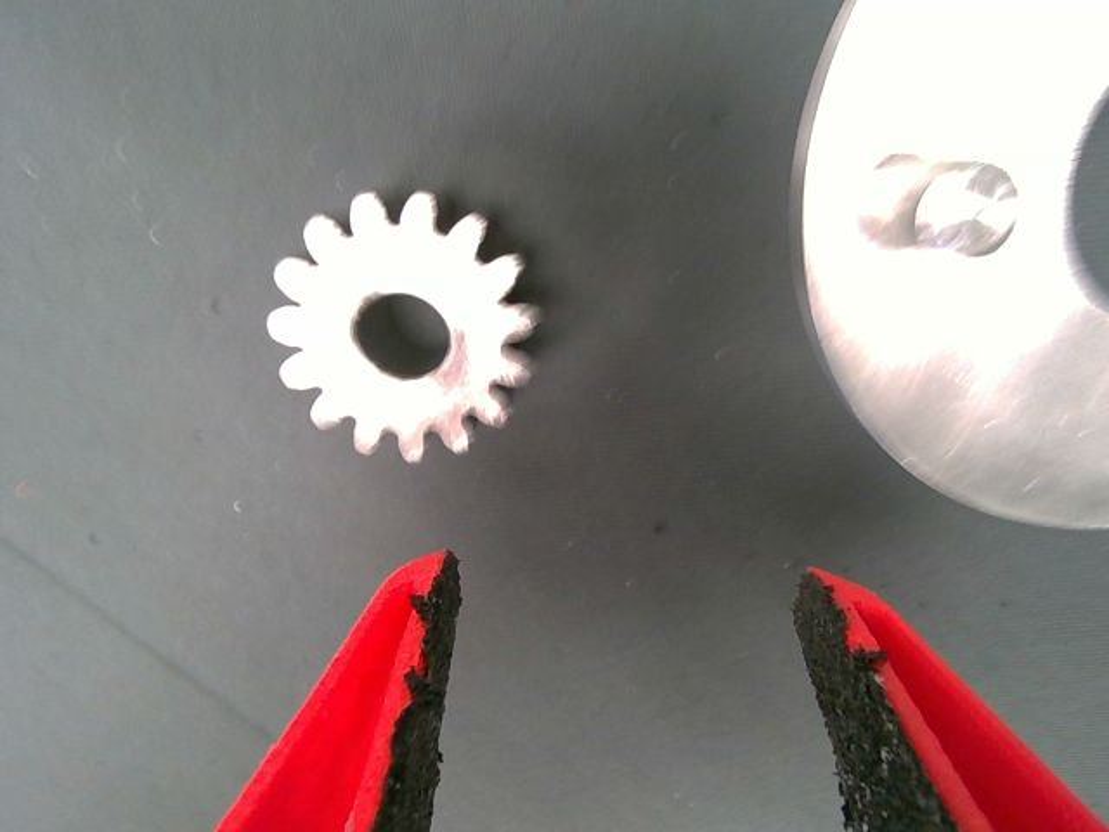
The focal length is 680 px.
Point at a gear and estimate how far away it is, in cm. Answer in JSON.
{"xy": [387, 259], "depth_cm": 11.2}
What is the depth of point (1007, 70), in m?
0.10
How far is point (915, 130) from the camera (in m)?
0.10
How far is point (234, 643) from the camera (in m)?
0.15
